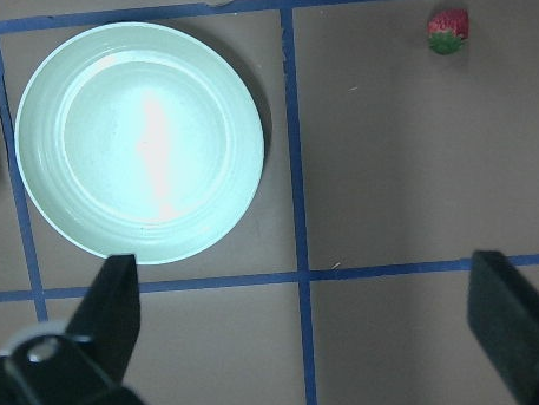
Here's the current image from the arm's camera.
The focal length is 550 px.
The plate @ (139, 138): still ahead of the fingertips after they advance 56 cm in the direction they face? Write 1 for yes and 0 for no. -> 0
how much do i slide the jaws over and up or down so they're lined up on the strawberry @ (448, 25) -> Right 12.1 cm; up 6.3 cm.
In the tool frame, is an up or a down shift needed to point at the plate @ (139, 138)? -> Down.
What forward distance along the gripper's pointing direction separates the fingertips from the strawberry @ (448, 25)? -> 27.6 cm.
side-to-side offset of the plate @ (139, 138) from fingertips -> Left 12.0 cm.
